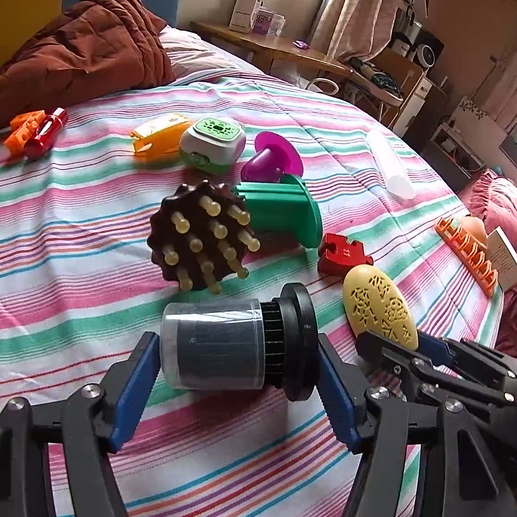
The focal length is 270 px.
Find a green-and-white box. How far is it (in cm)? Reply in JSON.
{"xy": [211, 143], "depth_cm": 20.5}
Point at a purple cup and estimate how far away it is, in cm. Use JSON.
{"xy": [272, 158], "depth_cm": 22.3}
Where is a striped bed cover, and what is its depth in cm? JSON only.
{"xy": [12, 238], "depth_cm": 15.0}
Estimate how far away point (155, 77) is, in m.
0.34
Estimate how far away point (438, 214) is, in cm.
33.8
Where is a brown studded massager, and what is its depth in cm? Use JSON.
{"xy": [202, 235], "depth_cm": 14.3}
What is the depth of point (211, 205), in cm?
13.1
